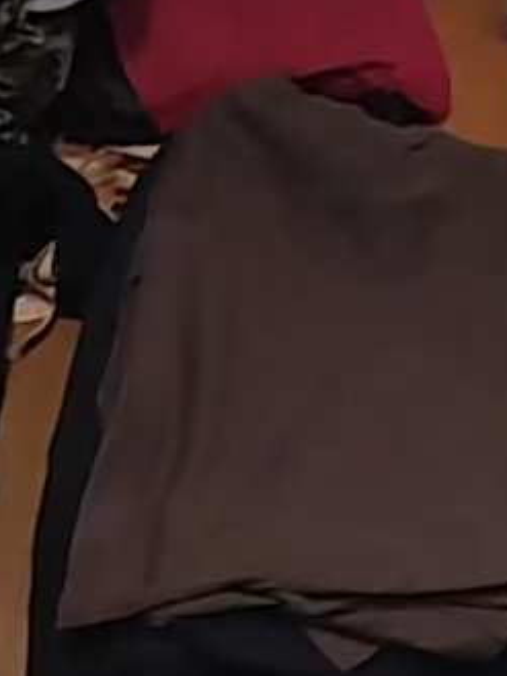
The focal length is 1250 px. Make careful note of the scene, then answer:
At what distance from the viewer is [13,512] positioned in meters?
0.918

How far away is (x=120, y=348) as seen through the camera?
33.39 inches

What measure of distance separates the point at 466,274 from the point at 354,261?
0.331 ft

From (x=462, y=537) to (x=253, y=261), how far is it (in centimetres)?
29.5

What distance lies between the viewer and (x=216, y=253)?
0.943m

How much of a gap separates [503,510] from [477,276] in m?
0.280

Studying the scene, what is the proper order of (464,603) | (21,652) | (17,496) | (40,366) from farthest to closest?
(40,366)
(17,496)
(21,652)
(464,603)

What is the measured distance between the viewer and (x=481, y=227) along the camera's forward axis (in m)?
1.023

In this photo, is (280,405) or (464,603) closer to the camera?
(464,603)

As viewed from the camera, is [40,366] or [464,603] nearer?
[464,603]

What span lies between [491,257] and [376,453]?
24.9 cm

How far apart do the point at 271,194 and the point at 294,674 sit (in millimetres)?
407

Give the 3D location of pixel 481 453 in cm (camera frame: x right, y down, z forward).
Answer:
(15.6, 7.9, 84.4)

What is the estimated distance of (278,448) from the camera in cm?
84.1

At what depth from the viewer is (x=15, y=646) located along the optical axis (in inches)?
33.18

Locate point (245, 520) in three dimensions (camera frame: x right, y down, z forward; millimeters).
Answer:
(-5, 112, 765)

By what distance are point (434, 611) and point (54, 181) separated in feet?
1.989

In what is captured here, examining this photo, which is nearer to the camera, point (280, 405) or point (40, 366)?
point (280, 405)

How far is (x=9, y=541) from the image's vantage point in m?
0.901

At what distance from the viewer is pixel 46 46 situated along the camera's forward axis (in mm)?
1198

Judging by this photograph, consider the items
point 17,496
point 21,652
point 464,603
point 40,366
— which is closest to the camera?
point 464,603

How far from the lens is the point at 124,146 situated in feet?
3.985

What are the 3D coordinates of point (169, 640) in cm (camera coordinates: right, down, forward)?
(-4.7, 16.8, 69.3)
